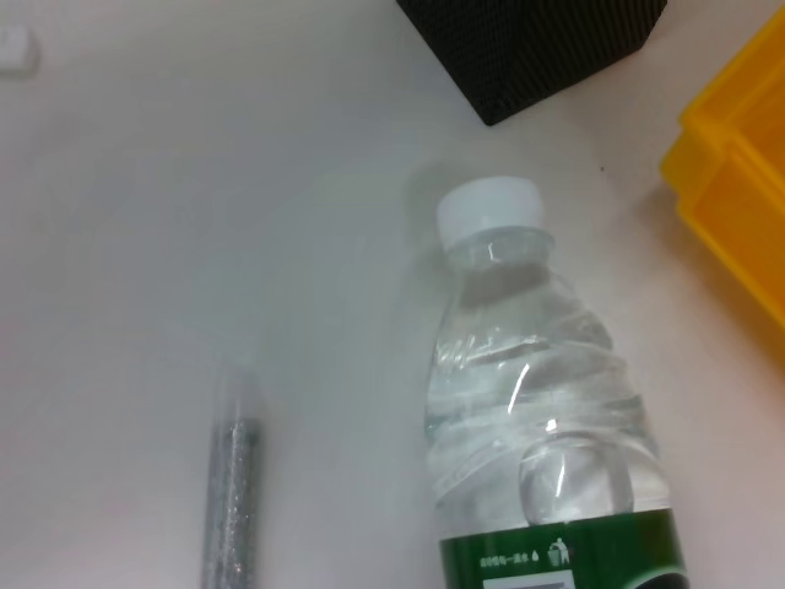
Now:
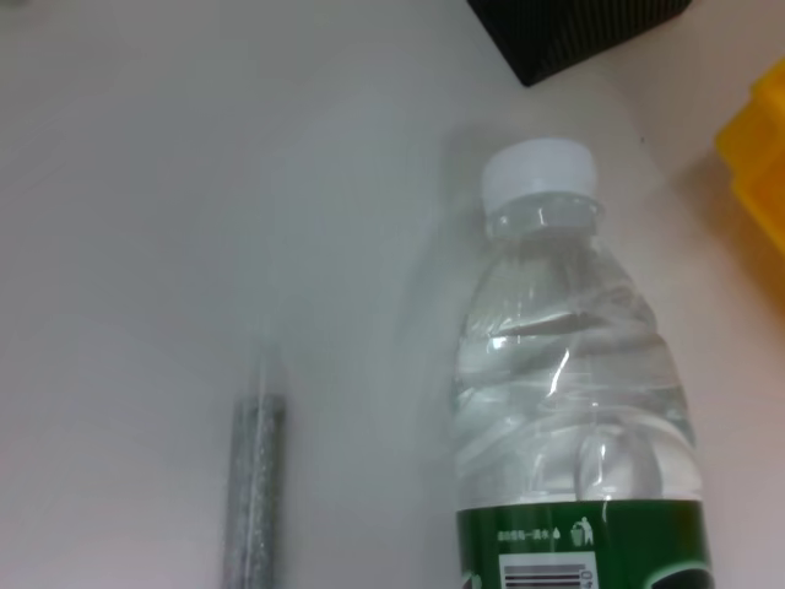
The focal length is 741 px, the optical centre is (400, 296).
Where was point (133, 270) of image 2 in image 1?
[124, 308]
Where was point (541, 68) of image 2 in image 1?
[500, 109]
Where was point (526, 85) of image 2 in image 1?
[489, 125]
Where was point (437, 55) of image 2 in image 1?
[405, 102]
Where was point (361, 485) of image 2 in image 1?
[330, 502]
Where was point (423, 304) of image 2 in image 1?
[391, 332]
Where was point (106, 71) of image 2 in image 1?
[104, 131]
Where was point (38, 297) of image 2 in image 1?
[39, 335]
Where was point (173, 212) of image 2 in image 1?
[161, 255]
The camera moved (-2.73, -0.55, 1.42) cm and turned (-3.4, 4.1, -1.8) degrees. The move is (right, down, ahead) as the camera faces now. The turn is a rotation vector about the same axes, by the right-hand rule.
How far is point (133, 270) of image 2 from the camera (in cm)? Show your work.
Match in image 1: (124, 308)
Lens distortion: small
Corrected for the turn = (124, 308) rotated by (3.4, -4.1, 1.8) degrees = (62, 254)
Parallax in x = 62 − 133 = -71 px
Pixels from centre = 62 − 400 = -338 px
Depth = (focal length × move right − pixels from centre × move ahead) / parallax = (741 × (-2.73) − (-338) × 1.42) / (-71) = (-2022.93 − (-479.96)) / (-71) = -1542.97 / (-71) = 21.7 cm
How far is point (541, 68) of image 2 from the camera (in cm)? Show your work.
Match in image 1: (500, 109)
Lens distortion: small
Corrected for the turn = (500, 109) rotated by (3.4, -4.1, 1.8) degrees = (454, 65)
Parallax in x = 454 − 541 = -87 px
Pixels from centre = 454 − 400 = 54 px
Depth = (focal length × move right − pixels from centre × move ahead) / parallax = (741 × (-2.73) − 54 × 1.42) / (-87) = (-2022.93 − 76.68) / (-87) = -2099.61 / (-87) = 24.1 cm
